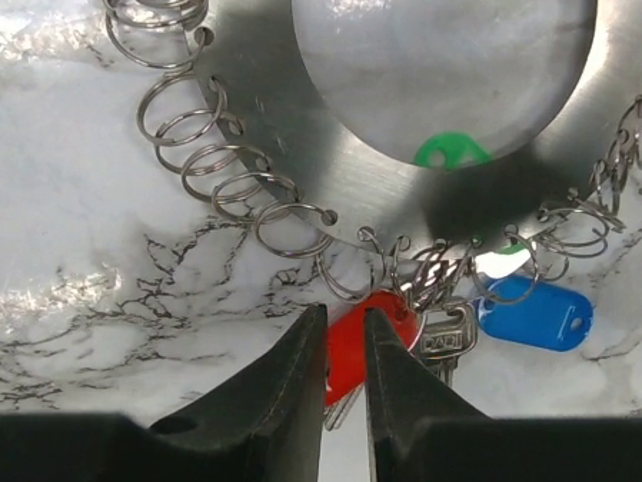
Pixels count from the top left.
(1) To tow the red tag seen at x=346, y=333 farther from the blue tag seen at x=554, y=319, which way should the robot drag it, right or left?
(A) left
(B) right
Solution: A
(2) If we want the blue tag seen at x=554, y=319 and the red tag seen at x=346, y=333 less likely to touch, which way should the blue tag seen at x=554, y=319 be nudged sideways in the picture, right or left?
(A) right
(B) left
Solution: A
